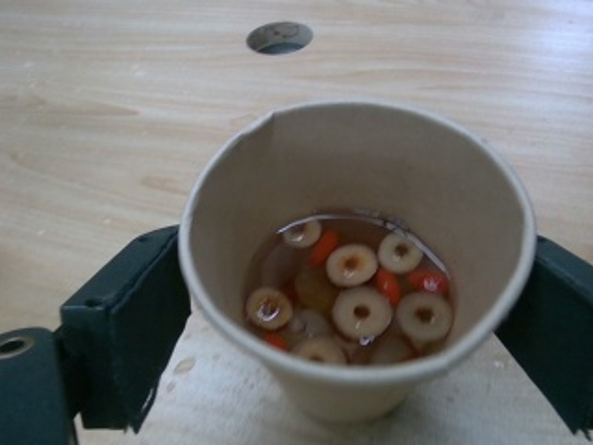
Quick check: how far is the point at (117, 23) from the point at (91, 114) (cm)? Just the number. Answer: 12.8
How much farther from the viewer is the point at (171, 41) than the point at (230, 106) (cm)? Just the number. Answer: 5.8
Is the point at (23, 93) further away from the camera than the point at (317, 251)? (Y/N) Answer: Y
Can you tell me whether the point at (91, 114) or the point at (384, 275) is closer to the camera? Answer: point at (384, 275)
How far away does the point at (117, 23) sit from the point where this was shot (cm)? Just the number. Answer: 33.8
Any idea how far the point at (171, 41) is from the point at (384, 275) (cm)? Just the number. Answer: 27.6
